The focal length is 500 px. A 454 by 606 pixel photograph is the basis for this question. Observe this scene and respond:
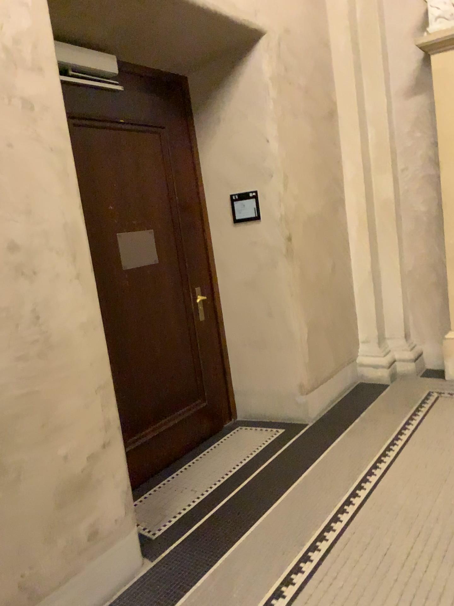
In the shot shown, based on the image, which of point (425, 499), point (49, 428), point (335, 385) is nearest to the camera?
point (49, 428)

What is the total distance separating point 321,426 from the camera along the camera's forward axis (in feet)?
11.7

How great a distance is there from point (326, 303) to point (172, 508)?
1992 mm

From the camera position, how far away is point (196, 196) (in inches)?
143

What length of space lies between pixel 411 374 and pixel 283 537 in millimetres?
2459

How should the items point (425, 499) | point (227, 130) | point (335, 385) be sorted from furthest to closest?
point (335, 385) → point (227, 130) → point (425, 499)

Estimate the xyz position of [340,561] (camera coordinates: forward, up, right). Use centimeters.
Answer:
(217, -112, 49)

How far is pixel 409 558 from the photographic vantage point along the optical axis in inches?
83.6

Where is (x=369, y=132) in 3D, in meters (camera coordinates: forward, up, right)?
(4.17, 1.40, 1.17)

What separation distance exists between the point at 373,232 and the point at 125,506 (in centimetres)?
307

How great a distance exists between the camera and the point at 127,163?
10.0 ft

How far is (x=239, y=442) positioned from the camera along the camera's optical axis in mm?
3461

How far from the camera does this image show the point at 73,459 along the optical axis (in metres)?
2.01

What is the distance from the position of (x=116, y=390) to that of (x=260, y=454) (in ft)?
3.37

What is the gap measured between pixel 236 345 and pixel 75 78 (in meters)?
2.07

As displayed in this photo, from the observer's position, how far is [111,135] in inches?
117

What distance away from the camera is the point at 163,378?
328 centimetres

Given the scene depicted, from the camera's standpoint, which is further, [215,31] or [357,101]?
[357,101]

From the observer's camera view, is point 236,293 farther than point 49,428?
Yes

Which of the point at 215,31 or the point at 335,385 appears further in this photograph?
the point at 335,385

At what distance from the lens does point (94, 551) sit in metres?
2.09

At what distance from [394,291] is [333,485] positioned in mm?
2161

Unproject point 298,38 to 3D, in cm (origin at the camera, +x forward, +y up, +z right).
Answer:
(369, 193, 51)
